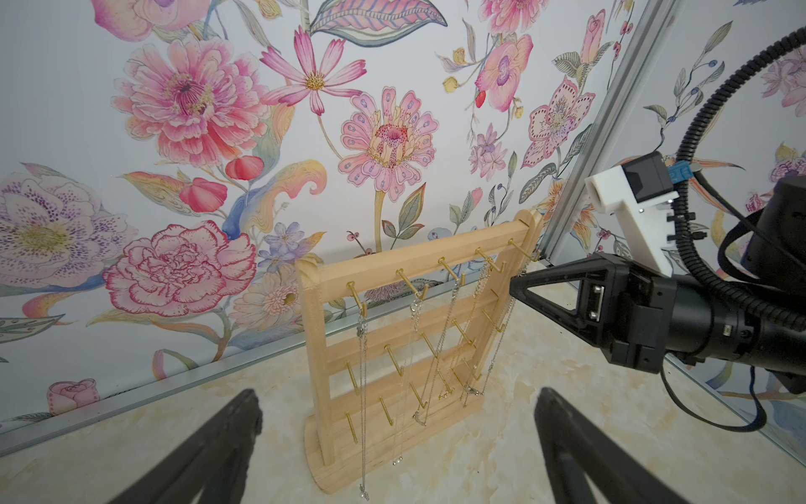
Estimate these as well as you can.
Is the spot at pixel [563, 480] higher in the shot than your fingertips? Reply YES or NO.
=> NO.
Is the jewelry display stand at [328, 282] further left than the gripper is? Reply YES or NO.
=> YES.
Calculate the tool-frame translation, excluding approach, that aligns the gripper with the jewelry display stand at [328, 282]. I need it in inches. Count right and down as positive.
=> [-1.9, 0.8]
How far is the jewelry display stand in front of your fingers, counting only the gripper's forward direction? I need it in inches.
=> 4.0
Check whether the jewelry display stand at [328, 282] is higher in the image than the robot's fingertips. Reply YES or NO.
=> YES.
